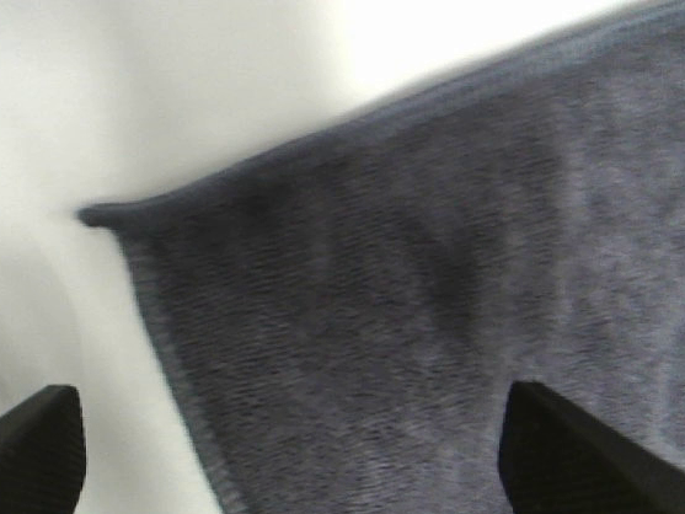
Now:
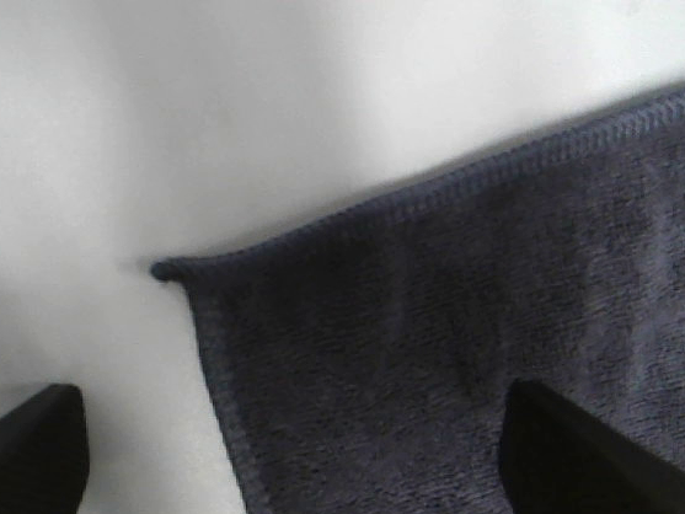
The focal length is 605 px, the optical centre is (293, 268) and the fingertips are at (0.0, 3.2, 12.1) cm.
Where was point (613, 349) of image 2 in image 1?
[537, 284]
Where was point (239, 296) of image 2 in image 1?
[167, 241]
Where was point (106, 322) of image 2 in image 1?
[41, 268]
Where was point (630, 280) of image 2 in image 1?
[547, 217]
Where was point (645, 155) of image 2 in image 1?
[554, 93]
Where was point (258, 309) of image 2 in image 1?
[188, 253]
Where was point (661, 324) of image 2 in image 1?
[582, 259]
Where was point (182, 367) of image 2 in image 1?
[120, 311]
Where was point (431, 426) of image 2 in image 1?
[365, 362]
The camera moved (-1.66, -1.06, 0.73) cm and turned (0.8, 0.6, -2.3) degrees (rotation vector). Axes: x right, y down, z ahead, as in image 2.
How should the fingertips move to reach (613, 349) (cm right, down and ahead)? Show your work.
Match in image 1: (537, 284)
Lens distortion: small
Without the rotation = (537, 284) rotated by (-0.8, -0.6, 2.3) degrees = (529, 302)
Shift in x = 529 - 613 = -84 px
Pixels from centre = 529 - 293 = 236 px
Depth = (focal length × move right - pixels from centre × move ahead) / shift = (605 × (-1.66) - 236 × 0.73) / (-84) = (-1004.3 - 172.28) / (-84) = -1176.58 / (-84) = 14.0 cm
Right of the camera = (x - centre x) × depth / focal length = (613 - 293) × 14.0 / 605 = 7.4 cm
Down from the camera = (y - centre y) × depth / focal length = (349 - 268) × 14.0 / 605 = 1.9 cm
Offset = (right, down, depth) - fingertips = (7.4, 1.9, 14.0) - (0.0, 3.2, 12.1) = (7.4, -1.3, 1.9) cm
Is that point where the fingertips would close? no
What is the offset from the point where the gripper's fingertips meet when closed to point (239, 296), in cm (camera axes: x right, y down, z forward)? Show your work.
Match in image 1: (167, 241)
Lens distortion: small
Without the rotation = (167, 241) rotated by (-0.8, -0.6, 2.3) degrees = (161, 244)
Shift in x = 161 - 239 = -78 px
Pixels from centre = 161 - 293 = -132 px
Depth = (focal length × move right - pixels from centre × move ahead) / shift = (605 × (-1.66) - (-132) × 0.73) / (-78) = (-1004.3 - (-96.36)) / (-78) = -907.94 / (-78) = 11.6 cm
Right of the camera = (x - centre x) × depth / focal length = (239 - 293) × 11.6 / 605 = -1.0 cm
Down from the camera = (y - centre y) × depth / focal length = (296 - 268) × 11.6 / 605 = 0.5 cm
Offset = (right, down, depth) - fingertips = (-1.0, 0.5, 11.6) - (0.0, 3.2, 12.1) = (-1.0, -2.7, -0.5) cm
Is that point where the fingertips would close? no
